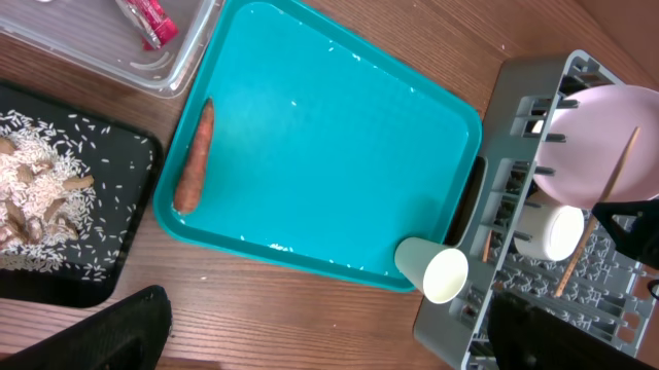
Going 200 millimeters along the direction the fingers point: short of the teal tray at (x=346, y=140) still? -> Yes.
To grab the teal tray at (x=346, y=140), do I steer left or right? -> right
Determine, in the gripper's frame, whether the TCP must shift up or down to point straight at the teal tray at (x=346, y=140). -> Down.
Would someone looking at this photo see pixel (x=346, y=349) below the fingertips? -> Yes.
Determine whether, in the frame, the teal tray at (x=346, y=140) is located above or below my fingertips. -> Above.
